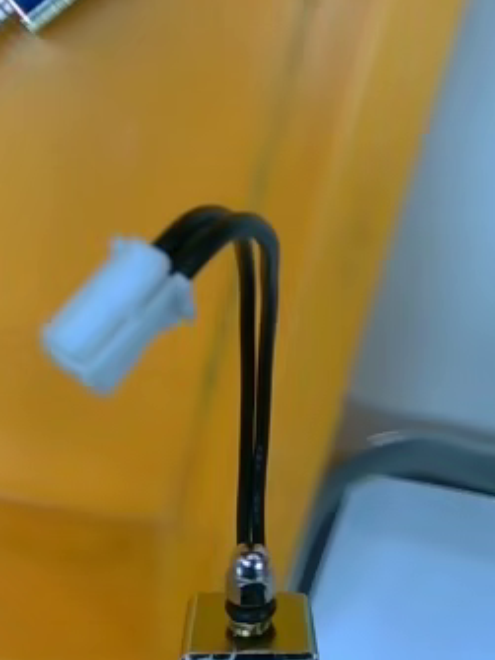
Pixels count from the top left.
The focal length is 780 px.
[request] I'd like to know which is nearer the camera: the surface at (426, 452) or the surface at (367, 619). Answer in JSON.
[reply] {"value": "surface at (426, 452)"}
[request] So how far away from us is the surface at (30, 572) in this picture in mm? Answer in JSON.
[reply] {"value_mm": 204}
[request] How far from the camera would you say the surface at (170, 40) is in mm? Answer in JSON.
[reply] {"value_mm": 200}
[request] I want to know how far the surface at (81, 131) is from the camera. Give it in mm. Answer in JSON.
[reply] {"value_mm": 204}
